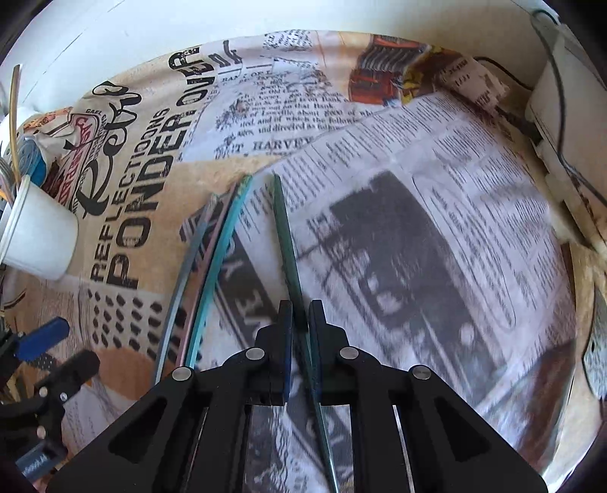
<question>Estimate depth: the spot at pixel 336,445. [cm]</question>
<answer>9.9 cm</answer>
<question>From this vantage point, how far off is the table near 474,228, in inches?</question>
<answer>5.1 in</answer>
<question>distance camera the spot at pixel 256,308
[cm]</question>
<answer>13.1 cm</answer>
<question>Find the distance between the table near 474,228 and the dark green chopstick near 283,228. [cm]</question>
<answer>13.5 cm</answer>
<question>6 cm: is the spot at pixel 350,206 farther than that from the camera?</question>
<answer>yes</answer>
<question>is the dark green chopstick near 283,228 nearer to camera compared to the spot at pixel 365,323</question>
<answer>no</answer>
